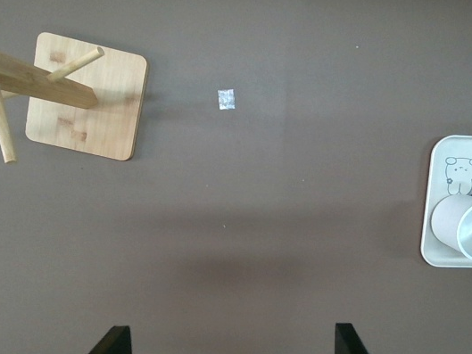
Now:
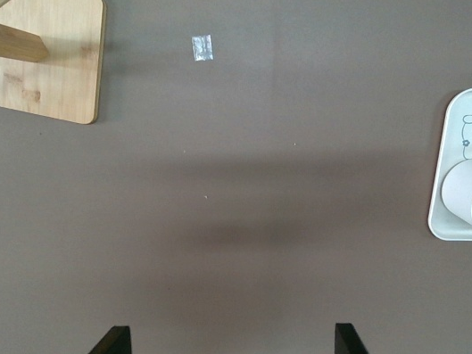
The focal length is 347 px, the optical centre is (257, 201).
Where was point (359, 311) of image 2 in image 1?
[362, 335]
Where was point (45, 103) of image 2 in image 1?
[90, 143]
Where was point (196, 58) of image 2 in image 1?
[221, 107]
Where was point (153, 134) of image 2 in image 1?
[180, 170]
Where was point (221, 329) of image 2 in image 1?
[233, 352]
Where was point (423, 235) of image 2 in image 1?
[417, 263]
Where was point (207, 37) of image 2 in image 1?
[231, 90]
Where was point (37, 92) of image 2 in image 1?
[84, 133]
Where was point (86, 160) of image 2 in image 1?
[120, 191]
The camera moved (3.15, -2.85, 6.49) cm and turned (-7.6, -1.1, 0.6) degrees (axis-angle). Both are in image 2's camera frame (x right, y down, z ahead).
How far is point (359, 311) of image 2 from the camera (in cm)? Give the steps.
Match in image 1: (362, 335)
Lens distortion: small
With the camera's turn undone = (362, 335) rotated by (7.6, 1.1, -0.6) degrees = (366, 284)
Disparity in y = 284 - 311 = -27 px
Pixels from centre = 284 - 201 = 83 px
Depth = (focal length * move down - pixels from centre * move ahead) / disparity = (347 * (-2.85) - 83 * 6.49) / (-27) = (-988.95 - 538.67) / (-27) = -1527.62 / (-27) = 56.6 cm
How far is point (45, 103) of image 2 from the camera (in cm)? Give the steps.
Match in image 1: (90, 143)
Lens distortion: small
With the camera's turn undone = (90, 143) rotated by (7.6, 1.1, -0.6) degrees = (92, 97)
Disparity in x = 92 - 45 = 47 px
Pixels from centre = 92 - 257 = -165 px
Depth = (focal length * move right - pixels from centre * move ahead) / disparity = (347 * 3.15 - (-165) * 6.49) / 47 = (1093.05 - (-1070.85)) / 47 = 2163.9 / 47 = 46.0 cm
